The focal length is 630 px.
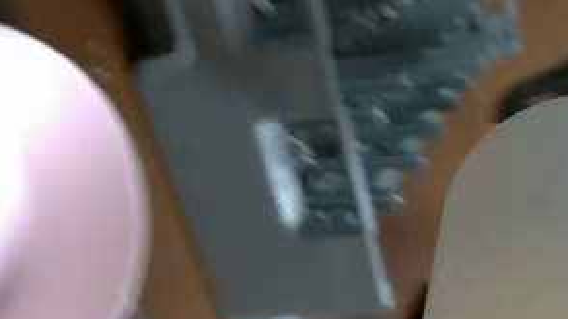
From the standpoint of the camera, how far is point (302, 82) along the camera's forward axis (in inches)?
11.28

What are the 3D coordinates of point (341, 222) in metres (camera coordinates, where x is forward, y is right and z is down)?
(0.309, 0.029, 0.031)

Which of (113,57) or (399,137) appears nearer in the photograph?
(113,57)

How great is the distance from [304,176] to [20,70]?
0.13 m

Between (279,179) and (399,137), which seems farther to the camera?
(399,137)

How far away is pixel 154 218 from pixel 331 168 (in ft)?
0.31

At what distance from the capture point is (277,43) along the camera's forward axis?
284mm

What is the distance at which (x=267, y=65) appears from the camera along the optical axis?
0.952 feet

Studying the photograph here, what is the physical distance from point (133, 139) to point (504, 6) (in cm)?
54.6

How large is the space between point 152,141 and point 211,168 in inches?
1.25

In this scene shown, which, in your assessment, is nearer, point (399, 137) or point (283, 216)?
point (283, 216)

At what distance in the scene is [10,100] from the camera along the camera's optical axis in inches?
9.13

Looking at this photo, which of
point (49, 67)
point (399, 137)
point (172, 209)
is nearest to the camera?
point (49, 67)

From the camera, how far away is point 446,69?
0.56m

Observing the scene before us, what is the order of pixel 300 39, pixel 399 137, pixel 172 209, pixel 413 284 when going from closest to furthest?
1. pixel 300 39
2. pixel 172 209
3. pixel 399 137
4. pixel 413 284

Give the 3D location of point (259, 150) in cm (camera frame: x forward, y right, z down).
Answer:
(31.1, -1.0, -0.4)

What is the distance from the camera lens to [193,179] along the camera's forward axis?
1.097 ft

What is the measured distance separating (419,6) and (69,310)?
45.9 cm

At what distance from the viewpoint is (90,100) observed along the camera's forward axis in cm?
23.4

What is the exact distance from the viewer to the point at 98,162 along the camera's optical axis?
0.800 feet

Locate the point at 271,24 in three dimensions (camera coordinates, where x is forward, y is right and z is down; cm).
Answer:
(28.1, -0.4, -5.9)

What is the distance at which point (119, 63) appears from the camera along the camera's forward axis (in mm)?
314
